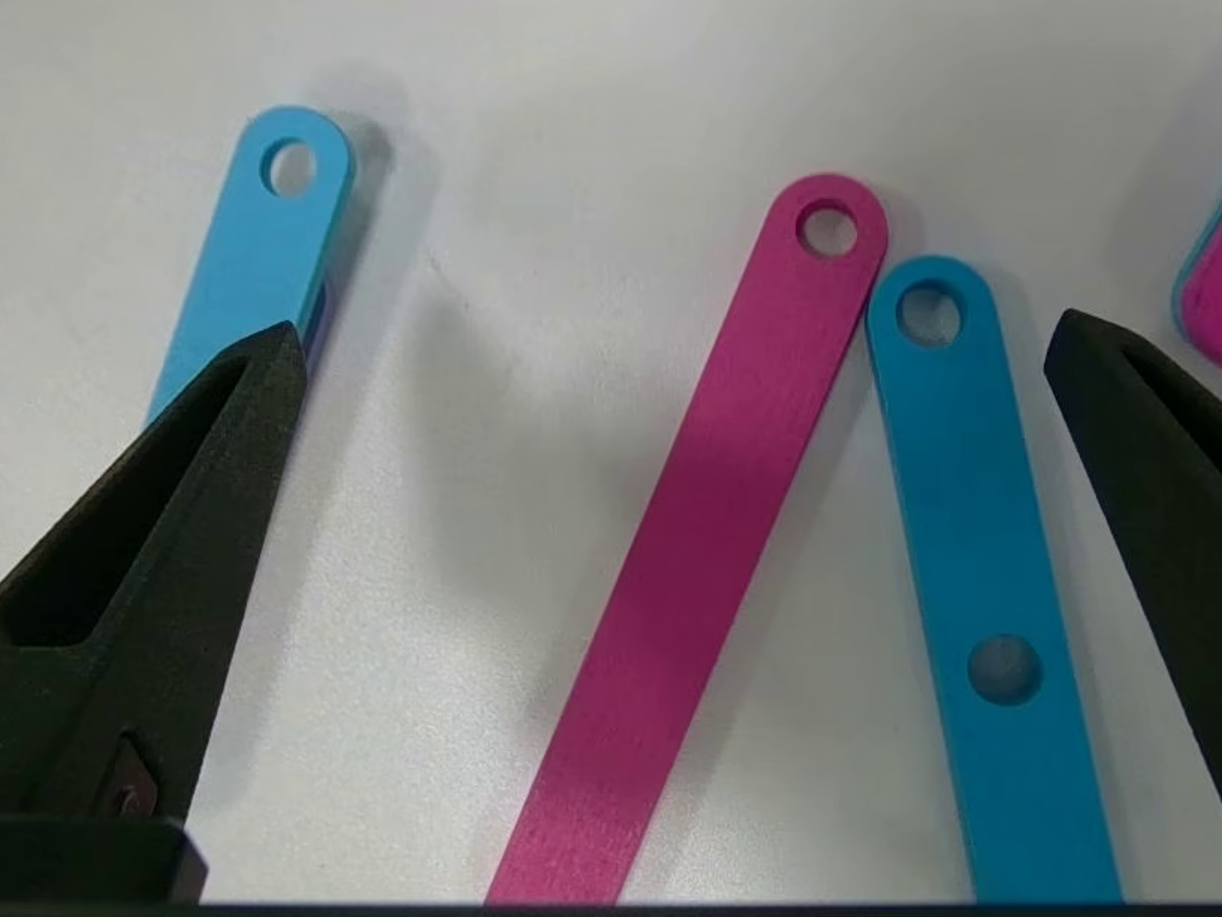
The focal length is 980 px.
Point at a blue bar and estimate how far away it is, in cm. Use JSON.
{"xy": [977, 558], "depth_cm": 13.4}
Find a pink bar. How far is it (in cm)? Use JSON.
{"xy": [705, 527], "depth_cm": 14.1}
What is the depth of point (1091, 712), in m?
0.14
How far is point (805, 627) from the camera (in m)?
0.14
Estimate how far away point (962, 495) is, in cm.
13.5
